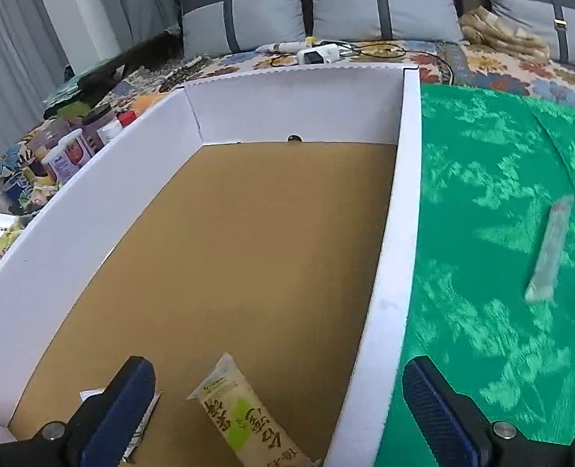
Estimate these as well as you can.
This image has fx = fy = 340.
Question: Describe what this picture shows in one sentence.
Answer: An open box with white sides and a brown bottom holds a couple of small packets, with a patterned green cloth beside it, grey cushions behind it and two dark gripper fingers at the bottom of the view.

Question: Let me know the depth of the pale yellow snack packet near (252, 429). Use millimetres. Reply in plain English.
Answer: Its depth is about 185 mm.

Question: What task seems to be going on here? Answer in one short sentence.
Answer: The gripper seems to be moving small packets into or out of an open box.

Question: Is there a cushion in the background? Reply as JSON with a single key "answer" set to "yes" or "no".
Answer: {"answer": "yes"}

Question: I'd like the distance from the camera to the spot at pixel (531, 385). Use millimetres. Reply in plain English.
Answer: Looks like 167 mm.

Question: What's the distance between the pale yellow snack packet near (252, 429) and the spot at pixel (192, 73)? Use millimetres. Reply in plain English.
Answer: It comes to 1249 mm.

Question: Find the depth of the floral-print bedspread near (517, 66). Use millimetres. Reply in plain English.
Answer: It's roughly 778 mm from the lens.

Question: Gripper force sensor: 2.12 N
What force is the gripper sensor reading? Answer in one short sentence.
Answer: The gripper force sensor reads 2.12 N.

